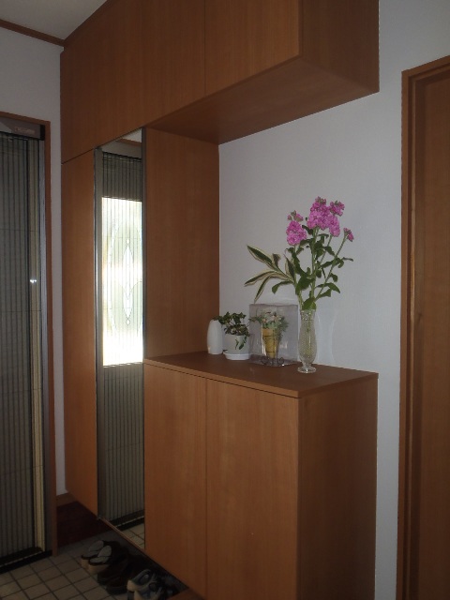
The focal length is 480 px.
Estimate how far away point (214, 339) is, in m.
2.189
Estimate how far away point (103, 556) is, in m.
2.491
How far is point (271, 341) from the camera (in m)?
1.933
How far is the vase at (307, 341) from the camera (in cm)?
177.0
